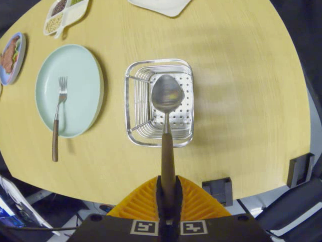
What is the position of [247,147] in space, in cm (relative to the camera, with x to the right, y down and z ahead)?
(14.2, 5.5, 23.8)

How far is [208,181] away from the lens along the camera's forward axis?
0.855 feet

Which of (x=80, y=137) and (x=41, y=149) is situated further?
(x=41, y=149)

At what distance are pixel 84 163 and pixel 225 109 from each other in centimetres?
31.2

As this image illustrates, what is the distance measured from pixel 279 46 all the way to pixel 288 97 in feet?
0.35

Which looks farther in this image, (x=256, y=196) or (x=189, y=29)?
(x=256, y=196)

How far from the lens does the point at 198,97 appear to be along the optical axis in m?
0.24

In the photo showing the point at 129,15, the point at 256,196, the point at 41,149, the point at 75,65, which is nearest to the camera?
the point at 129,15

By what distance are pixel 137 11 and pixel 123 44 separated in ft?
0.29

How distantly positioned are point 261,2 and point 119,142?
0.43 metres

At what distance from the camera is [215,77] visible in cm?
23.4

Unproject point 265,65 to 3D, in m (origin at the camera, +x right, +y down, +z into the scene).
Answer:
(0.173, -0.103, 0.211)

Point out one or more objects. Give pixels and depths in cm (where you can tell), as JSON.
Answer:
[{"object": "wire cutlery holder", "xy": [181, 118]}, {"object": "fork", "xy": [57, 117], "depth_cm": 28.6}, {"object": "pale green plate", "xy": [70, 90], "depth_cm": 29.0}, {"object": "table", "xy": [240, 74], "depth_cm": 22.4}]

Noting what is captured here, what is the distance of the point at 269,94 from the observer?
0.714 feet

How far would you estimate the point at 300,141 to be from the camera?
0.21m

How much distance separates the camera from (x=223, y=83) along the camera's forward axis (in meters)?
0.23

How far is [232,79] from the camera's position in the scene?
228 millimetres

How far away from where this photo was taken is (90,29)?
0.27 meters
